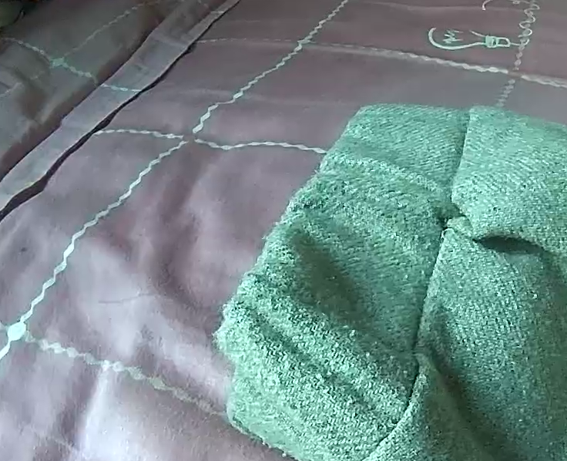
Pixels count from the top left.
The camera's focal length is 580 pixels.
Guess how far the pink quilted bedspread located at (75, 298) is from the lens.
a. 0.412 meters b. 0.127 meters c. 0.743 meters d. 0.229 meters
d.
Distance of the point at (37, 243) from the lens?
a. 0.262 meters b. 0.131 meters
a.
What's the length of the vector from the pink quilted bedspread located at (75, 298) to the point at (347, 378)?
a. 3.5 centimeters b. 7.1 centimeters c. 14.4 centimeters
c.
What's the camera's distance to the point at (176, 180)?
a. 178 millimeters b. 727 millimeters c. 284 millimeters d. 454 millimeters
c.
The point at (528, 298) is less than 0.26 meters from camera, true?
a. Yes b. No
a.
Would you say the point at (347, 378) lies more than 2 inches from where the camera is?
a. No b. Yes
b.
